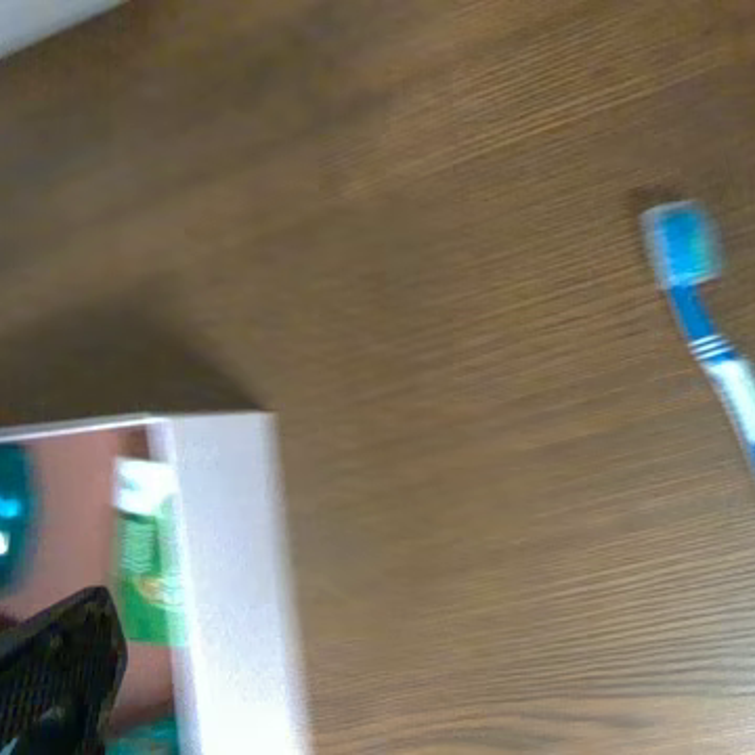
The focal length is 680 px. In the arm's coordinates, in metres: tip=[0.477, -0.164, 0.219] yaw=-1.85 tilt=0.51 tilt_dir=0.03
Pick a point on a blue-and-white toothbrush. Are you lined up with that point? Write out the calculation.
Blue-and-white toothbrush: pixel (678, 227)
Going straight down, the gripper lands at: (531, 475)
Offset right in the picture ≈ 0.065 m
Offset up in the picture ≈ 0.110 m
Picture right, in the arm's axes = (cos(yaw), sin(yaw)) = (cos(-1.85), sin(-1.85)) = (-0.276, -0.961)
Picture up, in the arm's axes = (-sin(yaw), cos(yaw)) = (0.961, -0.276)
Move = offset right × picture right + offset up × picture up = 0.065 × (-0.276, -0.961) + 0.110 × (0.961, -0.276) = (0.088, -0.093) m
Target = tip + move = (0.477, -0.164) + (0.088, -0.093) = (0.565, -0.257) m
Length of the move = √(0.088² + (-0.093)²) = 0.128 m
Lined up (within 0.02 m)? 0.128 ≥ 0.02, so no
